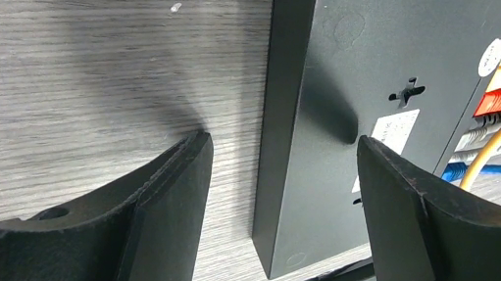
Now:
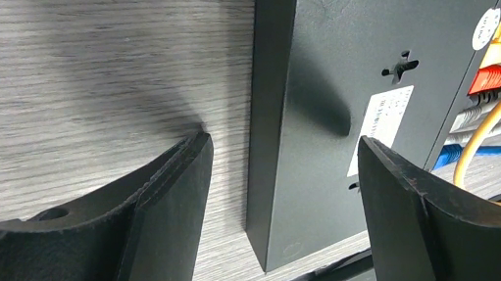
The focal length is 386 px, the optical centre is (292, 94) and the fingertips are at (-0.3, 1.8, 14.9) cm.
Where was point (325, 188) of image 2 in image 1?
[330, 202]
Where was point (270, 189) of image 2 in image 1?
[277, 199]
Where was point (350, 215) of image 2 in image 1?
[354, 228]
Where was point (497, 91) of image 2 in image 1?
out of view
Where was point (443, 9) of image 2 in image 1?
[450, 40]
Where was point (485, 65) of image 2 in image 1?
[491, 89]
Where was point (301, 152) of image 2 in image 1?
[309, 167]
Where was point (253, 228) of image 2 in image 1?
[259, 235]
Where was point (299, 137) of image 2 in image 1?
[308, 153]
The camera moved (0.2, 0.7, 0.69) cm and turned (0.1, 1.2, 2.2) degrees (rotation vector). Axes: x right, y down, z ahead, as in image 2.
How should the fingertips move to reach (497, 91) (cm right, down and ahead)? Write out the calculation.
Match in image 1: out of view, so can't triangulate
Estimated depth ≈ 20.7 cm
Right of the camera = (x − centre x) × depth / focal length = (497 − 292) × 20.7 / 386 = 11.0 cm
Down from the camera = (y − centre y) × depth / focal length = (91 − 94) × 20.7 / 386 = -0.2 cm
Offset = (right, down, depth) − fingertips = (11.0, -0.2, 20.7) − (-0.3, 1.8, 14.9) = (11.3, -2.0, 5.8) cm
Would the fingertips close on that exact spot? no
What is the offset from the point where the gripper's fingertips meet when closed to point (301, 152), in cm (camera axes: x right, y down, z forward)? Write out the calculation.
Match in image 1: (309, 167)
Lens distortion: small
Corrected for the turn = (309, 167) rotated by (-0.1, -1.2, -2.2) degrees = (304, 167)
Parallax in y = 167 − 152 = 15 px
Pixels from centre = 167 − 94 = 73 px
Depth = (focal length × move down − pixels from centre × move ahead) / parallax = (386 × 0.7 − 73 × 0.69) / 15 = (270.2 − 50.37) / 15 = 219.83 / 15 = 14.7 cm
Right of the camera = (x − centre x) × depth / focal length = (301 − 292) × 14.7 / 386 = 0.3 cm
Down from the camera = (y − centre y) × depth / focal length = (152 − 94) × 14.7 / 386 = 2.2 cm
Offset = (right, down, depth) − fingertips = (0.3, 2.2, 14.7) − (-0.3, 1.8, 14.9) = (0.6, 0.4, -0.2) cm
Would the fingertips close on that exact spot? yes
